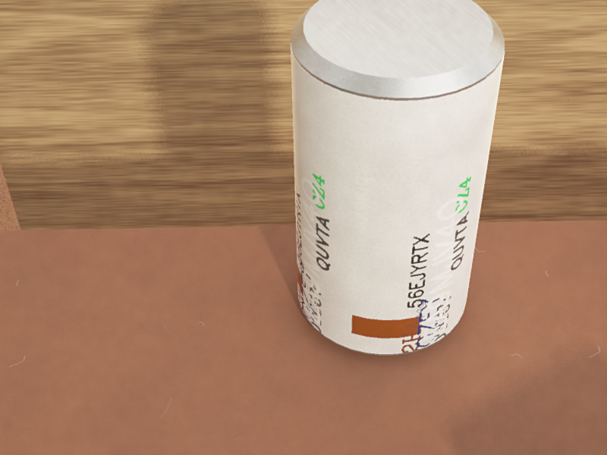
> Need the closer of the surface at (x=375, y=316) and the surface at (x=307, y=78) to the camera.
The surface at (x=307, y=78).
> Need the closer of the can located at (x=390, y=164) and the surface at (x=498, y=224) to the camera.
The can located at (x=390, y=164).
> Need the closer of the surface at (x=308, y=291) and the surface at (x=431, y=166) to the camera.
The surface at (x=431, y=166).
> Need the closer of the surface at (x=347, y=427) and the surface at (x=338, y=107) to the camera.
The surface at (x=338, y=107).
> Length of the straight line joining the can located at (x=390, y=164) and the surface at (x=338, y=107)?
2.4 centimeters.
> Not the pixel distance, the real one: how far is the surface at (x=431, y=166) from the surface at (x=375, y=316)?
6.8 centimeters.
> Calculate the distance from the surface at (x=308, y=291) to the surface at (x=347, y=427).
5.2 centimeters.
